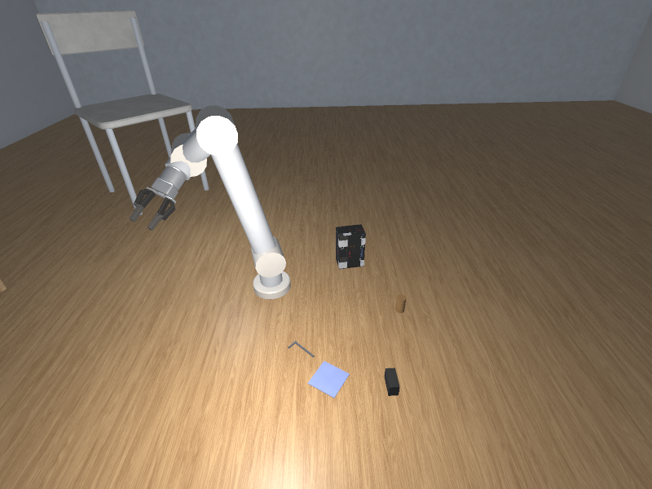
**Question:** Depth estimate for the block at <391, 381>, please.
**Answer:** Roughly 0.947m.

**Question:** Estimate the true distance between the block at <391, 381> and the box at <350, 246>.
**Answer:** Roughly 0.545m.

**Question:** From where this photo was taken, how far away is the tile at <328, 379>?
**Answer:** Roughly 0.998m.

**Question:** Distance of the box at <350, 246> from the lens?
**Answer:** Roughly 1.348m.

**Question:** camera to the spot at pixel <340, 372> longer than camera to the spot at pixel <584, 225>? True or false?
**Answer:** False.

